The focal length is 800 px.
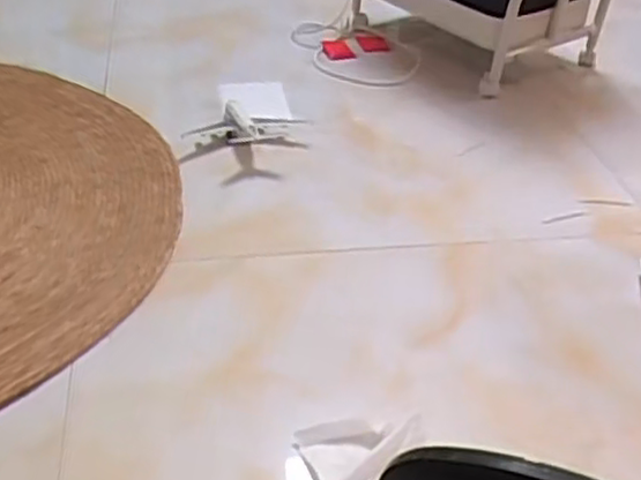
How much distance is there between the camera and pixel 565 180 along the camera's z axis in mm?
1207

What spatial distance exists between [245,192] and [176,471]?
1.587 feet

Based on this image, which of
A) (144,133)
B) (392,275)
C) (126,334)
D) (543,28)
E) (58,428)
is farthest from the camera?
(543,28)

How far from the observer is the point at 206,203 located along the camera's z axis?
1.104 m

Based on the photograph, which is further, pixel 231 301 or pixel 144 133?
pixel 144 133

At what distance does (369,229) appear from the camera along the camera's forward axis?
1.096m

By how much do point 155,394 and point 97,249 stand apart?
0.271 metres

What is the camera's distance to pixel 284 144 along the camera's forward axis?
1.261 metres

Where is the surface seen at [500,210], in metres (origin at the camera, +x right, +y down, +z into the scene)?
(0.256, -0.042, 1.143)

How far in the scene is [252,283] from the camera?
1.002 m

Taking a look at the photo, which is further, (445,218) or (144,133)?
(144,133)

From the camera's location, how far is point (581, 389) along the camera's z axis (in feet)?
2.878

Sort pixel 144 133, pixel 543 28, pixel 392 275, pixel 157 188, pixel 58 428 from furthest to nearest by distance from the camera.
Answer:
pixel 543 28 > pixel 144 133 > pixel 157 188 > pixel 392 275 > pixel 58 428

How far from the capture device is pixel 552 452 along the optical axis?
81.6cm

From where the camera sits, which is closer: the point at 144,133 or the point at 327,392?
the point at 327,392

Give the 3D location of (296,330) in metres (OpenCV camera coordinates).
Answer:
(-0.028, 0.104, 0.917)

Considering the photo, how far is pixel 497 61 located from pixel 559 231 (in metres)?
0.421

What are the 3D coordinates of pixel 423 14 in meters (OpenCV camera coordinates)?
(0.198, -0.435, 1.544)

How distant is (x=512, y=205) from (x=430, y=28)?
21.33 inches

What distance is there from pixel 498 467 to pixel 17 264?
695mm

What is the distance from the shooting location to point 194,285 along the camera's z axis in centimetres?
98.4

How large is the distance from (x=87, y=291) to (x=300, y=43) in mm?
836

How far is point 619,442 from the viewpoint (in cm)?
82.4
